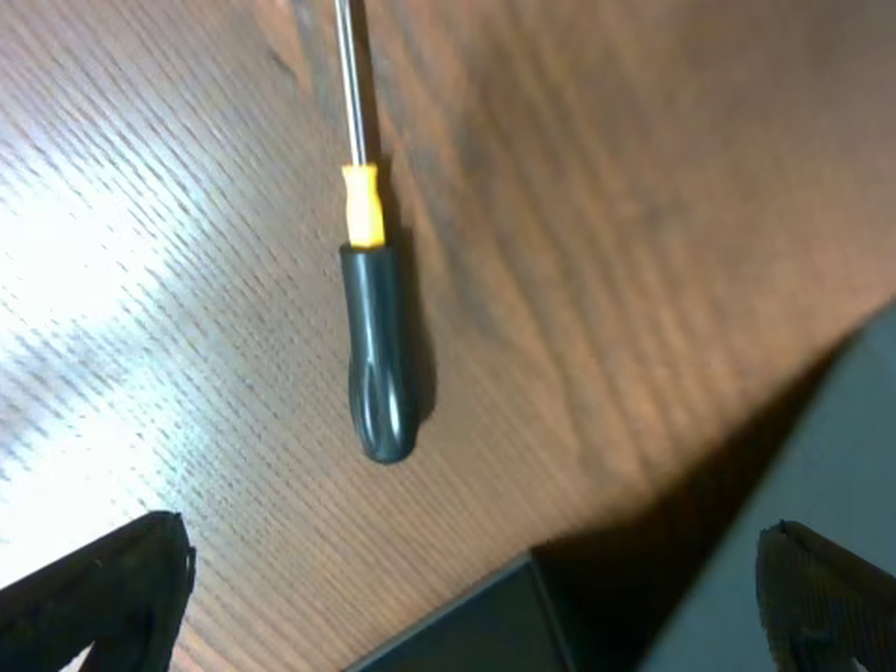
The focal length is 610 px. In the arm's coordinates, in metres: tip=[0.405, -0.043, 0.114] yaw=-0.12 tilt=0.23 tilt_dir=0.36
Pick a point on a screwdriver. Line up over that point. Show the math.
Screwdriver: pixel (383, 398)
Spot straight below the gripper: (408, 329)
Error right in the picture ≈ -0.010 m
Error up in the picture ≈ -0.021 m
Picture right, in the arm's axes = (cos(yaw), sin(yaw)) = (cos(-0.12), sin(-0.12)) = (0.993, -0.120)
Picture up, in the arm's axes = (-sin(yaw), cos(yaw)) = (0.120, 0.993)
Move = error right × picture right + error up × picture up = -0.010 × (0.993, -0.120) + (-0.021) × (0.120, 0.993) = (-0.012, -0.020) m
Target = tip + move = (0.405, -0.043) + (-0.012, -0.020) = (0.393, -0.063) m
Length of the move = √((-0.012)² + (-0.020)²) = 0.023 m
Lined up before moving (within 0.02 m)? 0.023 ≥ 0.02, so no
